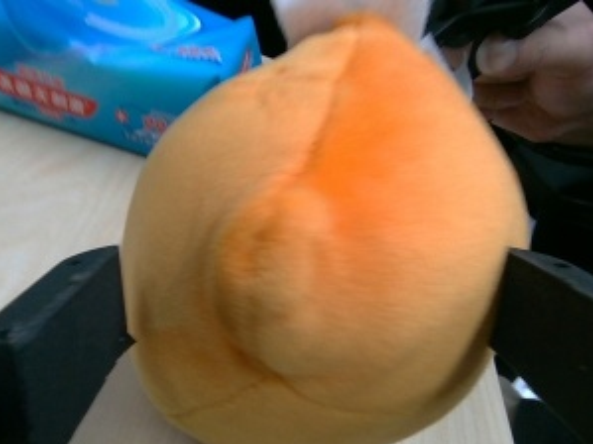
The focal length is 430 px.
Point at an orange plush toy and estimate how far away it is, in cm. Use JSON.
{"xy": [326, 221], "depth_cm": 7.5}
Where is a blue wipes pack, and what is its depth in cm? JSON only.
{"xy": [98, 66], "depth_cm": 21.8}
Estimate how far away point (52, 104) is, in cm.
23.5
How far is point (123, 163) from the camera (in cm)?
24.7
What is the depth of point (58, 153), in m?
0.237
